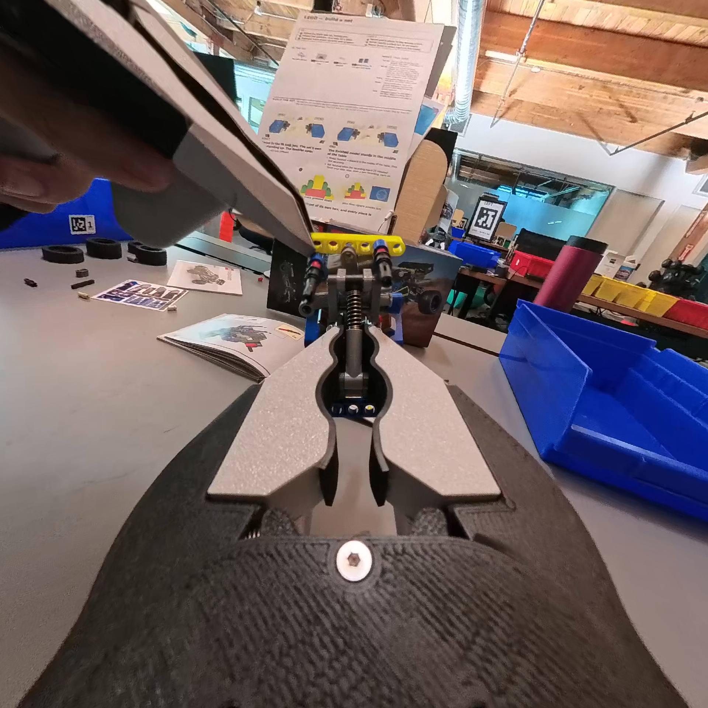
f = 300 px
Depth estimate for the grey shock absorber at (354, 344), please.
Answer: 12.9 centimetres.
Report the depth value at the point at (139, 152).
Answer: 9.7 centimetres.
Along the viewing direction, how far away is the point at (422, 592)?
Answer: 4.6 centimetres.
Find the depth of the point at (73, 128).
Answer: 8.9 centimetres.
